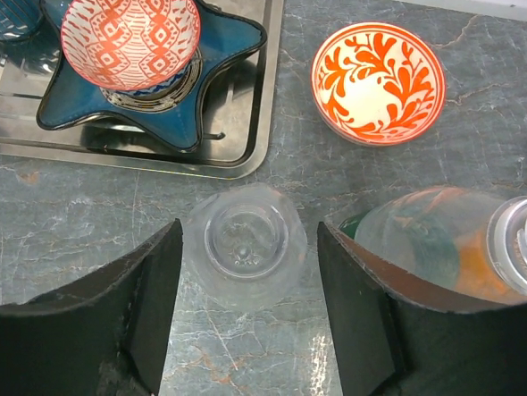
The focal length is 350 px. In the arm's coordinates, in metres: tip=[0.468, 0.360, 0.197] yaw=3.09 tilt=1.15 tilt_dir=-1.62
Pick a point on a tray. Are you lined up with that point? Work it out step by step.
Tray: at (7, 87)
Going straight down, the gripper lands at: (252, 259)
Error right in the image ≈ -0.250 m
Error up in the image ≈ 0.172 m
Image right, in the arm's axes = (cos(yaw), sin(yaw)) = (cos(3.09), sin(3.09)) = (-0.999, 0.052)
Image up, in the arm's axes = (-sin(yaw), cos(yaw)) = (-0.052, -0.999)
Move = error right * image right + error up * image up = -0.250 * (-0.999, 0.052) + 0.172 * (-0.052, -0.999) = (0.241, -0.185) m
Target = tip + move = (0.468, 0.360) + (0.241, -0.185) = (0.709, 0.175) m
Distance to move = sqrt(0.241^2 + (-0.185)^2) = 0.304 m
Lined up (within 0.02 m)? 0.304 >= 0.02, so no
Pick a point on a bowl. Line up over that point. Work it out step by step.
Bowl: at (132, 25)
Going straight down, the gripper lands at: (252, 259)
Error right in the image ≈ -0.115 m
Error up in the image ≈ 0.218 m
Image right, in the arm's axes = (cos(yaw), sin(yaw)) = (cos(3.09), sin(3.09)) = (-0.999, 0.052)
Image up, in the arm's axes = (-sin(yaw), cos(yaw)) = (-0.052, -0.999)
Move = error right * image right + error up * image up = -0.115 * (-0.999, 0.052) + 0.218 * (-0.052, -0.999) = (0.104, -0.224) m
Target = tip + move = (0.468, 0.360) + (0.104, -0.224) = (0.572, 0.136) m
Distance to move = sqrt(0.104^2 + (-0.224)^2) = 0.247 m
Lined up to begin with (within 0.02 m)? 0.247 >= 0.02, so no
